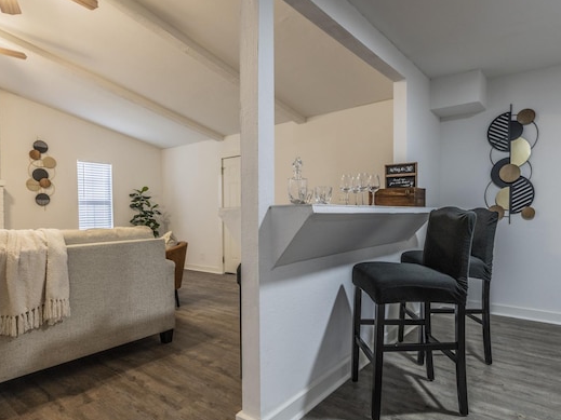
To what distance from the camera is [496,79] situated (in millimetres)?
3249

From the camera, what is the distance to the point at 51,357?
2044 millimetres

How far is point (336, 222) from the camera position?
5.20 ft

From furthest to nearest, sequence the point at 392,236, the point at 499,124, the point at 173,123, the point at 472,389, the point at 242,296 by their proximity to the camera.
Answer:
the point at 173,123
the point at 499,124
the point at 392,236
the point at 472,389
the point at 242,296

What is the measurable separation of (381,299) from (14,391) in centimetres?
215

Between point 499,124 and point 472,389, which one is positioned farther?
point 499,124

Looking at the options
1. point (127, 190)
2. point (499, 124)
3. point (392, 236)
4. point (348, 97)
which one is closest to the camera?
point (392, 236)

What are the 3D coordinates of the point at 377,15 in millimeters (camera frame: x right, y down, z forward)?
(635, -1266, 2226)

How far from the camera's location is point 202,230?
623 centimetres

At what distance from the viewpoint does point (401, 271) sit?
1.69 metres

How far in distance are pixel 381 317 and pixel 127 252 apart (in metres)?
1.78

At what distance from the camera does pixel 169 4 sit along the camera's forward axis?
116 inches

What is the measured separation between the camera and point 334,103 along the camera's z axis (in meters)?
4.25

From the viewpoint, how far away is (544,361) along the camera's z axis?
222 cm

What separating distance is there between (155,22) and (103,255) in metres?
2.19

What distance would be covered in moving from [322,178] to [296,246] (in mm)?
3190

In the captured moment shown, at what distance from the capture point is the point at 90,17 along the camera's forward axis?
3.38 meters

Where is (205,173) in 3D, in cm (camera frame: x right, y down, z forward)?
(-135, -66, 616)

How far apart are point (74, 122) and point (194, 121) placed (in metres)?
2.29

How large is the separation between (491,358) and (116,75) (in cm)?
501

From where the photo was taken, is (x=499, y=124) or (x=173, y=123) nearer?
(x=499, y=124)

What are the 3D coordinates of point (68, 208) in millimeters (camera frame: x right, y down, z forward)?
(-3663, -12, 5888)

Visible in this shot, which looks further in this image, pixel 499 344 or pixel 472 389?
pixel 499 344
